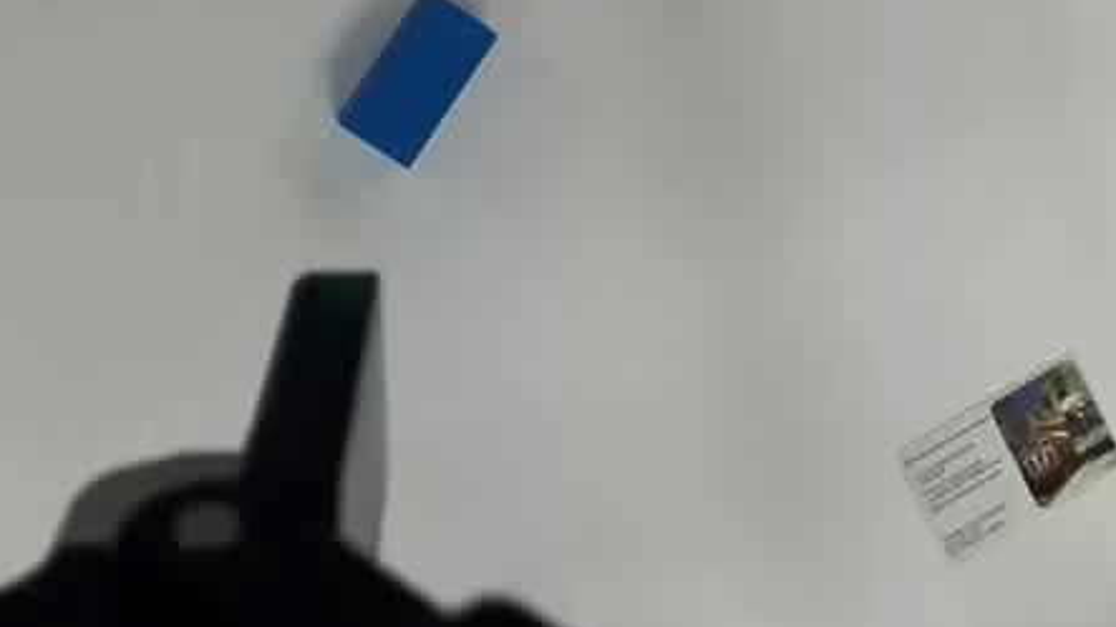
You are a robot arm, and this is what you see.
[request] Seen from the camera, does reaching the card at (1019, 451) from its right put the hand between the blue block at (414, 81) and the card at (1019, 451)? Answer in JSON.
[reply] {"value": "no"}
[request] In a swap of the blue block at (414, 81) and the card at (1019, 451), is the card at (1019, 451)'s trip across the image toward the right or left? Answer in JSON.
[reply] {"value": "left"}
